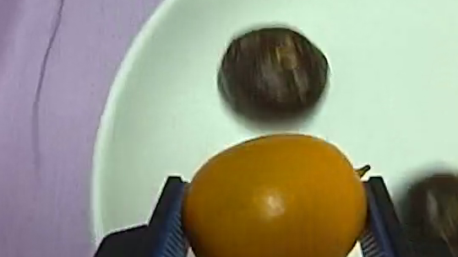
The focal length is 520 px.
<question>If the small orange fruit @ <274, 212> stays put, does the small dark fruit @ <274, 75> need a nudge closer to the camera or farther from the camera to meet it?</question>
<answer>closer</answer>
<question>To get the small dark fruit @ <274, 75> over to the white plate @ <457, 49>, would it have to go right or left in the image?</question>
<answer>right</answer>
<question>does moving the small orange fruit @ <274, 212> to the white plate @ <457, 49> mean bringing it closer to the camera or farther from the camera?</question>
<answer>farther</answer>
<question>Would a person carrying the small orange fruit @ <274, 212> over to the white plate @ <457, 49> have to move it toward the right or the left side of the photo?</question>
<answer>right</answer>
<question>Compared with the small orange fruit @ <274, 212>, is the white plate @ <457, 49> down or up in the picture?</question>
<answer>up</answer>
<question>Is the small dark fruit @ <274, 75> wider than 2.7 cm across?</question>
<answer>yes</answer>
